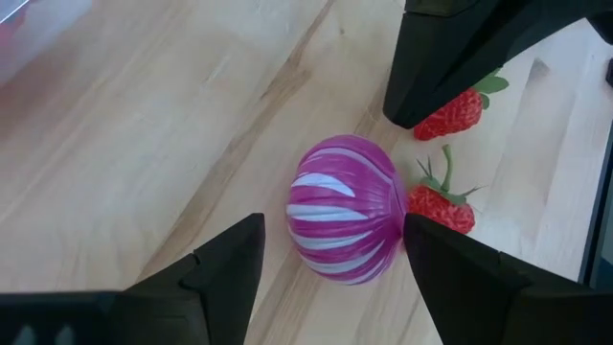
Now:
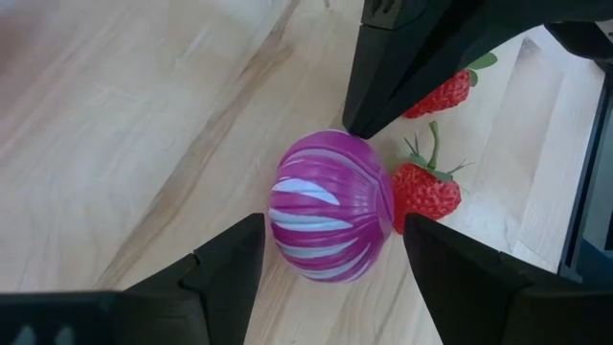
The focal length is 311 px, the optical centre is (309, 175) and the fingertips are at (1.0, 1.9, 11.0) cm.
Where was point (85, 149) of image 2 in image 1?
[113, 173]
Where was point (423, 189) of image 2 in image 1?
[438, 212]
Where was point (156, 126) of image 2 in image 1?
[180, 150]
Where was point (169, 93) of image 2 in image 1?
[192, 118]
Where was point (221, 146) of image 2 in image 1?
[241, 167]
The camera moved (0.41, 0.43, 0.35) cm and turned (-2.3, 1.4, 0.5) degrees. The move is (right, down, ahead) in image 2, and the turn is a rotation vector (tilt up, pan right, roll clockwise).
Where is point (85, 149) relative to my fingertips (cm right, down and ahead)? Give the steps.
In image 1: (113, 173)
Lens distortion: small
Without the rotation = (113, 173) rotated by (2.3, -1.4, -0.5) degrees = (102, 162)
Disparity in x = 102 − 85 = 17 px
Pixels from centre = 102 − 309 = -207 px
Depth = (focal length × move right − pixels from centre × move ahead) / disparity = (311 × 0.41 − (-207) × 0.35) / 17 = (127.51 − (-72.45)) / 17 = 199.96 / 17 = 11.8 cm
Right of the camera = (x − centre x) × depth / focal length = (85 − 309) × 11.8 / 311 = -8.5 cm
Down from the camera = (y − centre y) × depth / focal length = (149 − 175) × 11.8 / 311 = -1.0 cm
Offset = (right, down, depth) − fingertips = (-8.5, -1.0, 11.8) − (1.0, 1.9, 11.0) = (-9.5, -2.9, 0.8) cm
Between the fingers? no
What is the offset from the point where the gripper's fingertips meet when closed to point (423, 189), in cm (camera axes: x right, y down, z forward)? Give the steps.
In image 1: (438, 212)
Lens distortion: small
Without the rotation = (438, 212) rotated by (2.3, -1.4, -0.5) degrees = (429, 198)
Disparity in y = 198 − 189 = 9 px, too small to triangulate
Depth by eye ≈ 13.4 cm
Right of the camera = (x − centre x) × depth / focal length = (423 − 309) × 13.4 / 311 = 4.9 cm
Down from the camera = (y − centre y) × depth / focal length = (189 − 175) × 13.4 / 311 = 0.6 cm
Offset = (right, down, depth) − fingertips = (4.9, 0.6, 13.4) − (1.0, 1.9, 11.0) = (3.9, -1.3, 2.4) cm
Between the fingers? no
